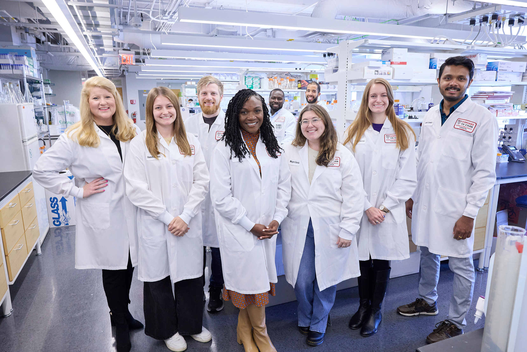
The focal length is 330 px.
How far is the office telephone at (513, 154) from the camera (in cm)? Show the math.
Edge pixels: (503, 145), (524, 161)
True span across the view ≈ 28.9 cm
Apparent span = √((524 - 503)² + (161 - 145)²) = 26 px
Distance from the camera = focal length × true span / apparent span = 330 × 28.9 / 26 = 366.8 cm
